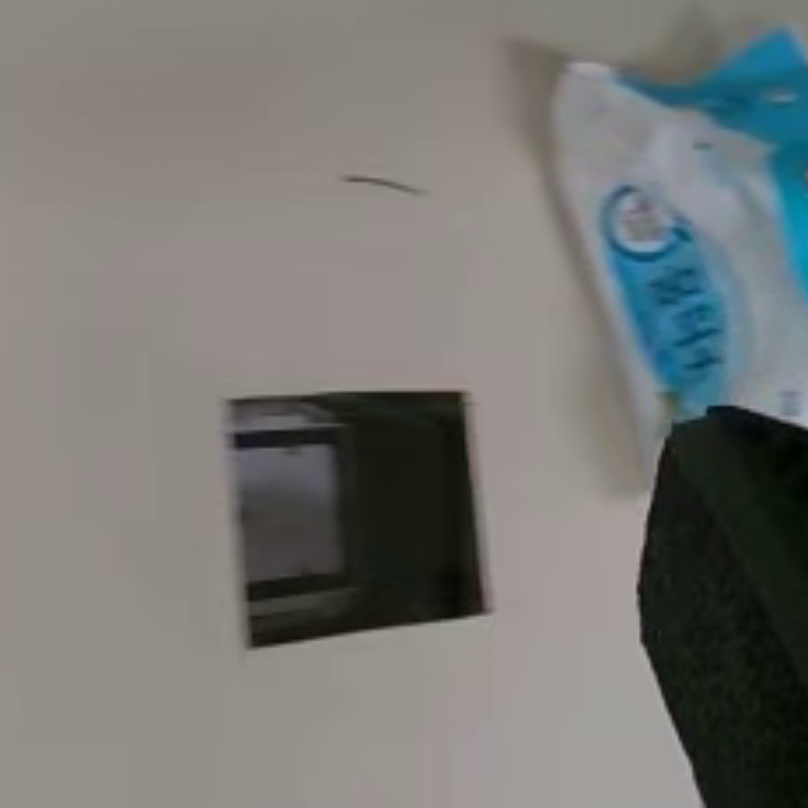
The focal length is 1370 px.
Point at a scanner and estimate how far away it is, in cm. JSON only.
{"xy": [358, 519], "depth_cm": 35.2}
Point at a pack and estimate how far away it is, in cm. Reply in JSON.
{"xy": [760, 257], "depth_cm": 35.2}
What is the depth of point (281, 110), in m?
0.36
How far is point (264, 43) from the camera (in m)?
0.36
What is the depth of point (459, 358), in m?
0.37
